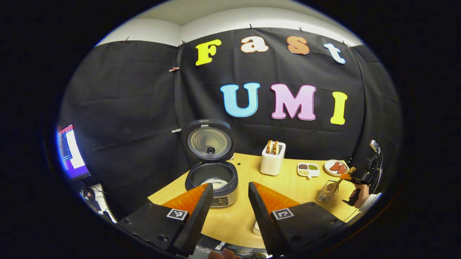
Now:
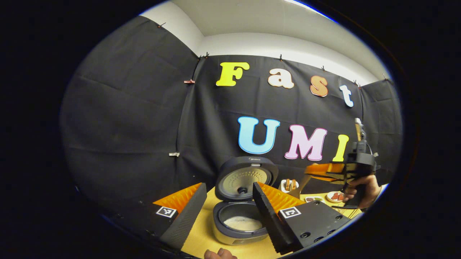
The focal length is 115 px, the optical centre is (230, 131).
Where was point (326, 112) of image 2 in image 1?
[312, 69]
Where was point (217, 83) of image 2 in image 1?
[197, 63]
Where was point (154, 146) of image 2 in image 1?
[158, 128]
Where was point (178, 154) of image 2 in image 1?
[179, 130]
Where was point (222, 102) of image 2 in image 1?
[204, 78]
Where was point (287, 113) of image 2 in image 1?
[266, 74]
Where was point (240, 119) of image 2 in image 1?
[222, 88]
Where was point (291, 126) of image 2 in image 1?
[273, 86]
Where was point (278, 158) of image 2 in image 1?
[265, 118]
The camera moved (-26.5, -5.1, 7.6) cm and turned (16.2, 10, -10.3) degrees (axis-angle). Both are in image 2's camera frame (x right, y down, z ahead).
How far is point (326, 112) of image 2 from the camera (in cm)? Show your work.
Match in image 1: (312, 69)
Lens distortion: too large to triangulate
Depth ≈ 74.0 cm
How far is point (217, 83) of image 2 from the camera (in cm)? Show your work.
Match in image 1: (197, 63)
Lens distortion: too large to triangulate
Depth ≈ 96.0 cm
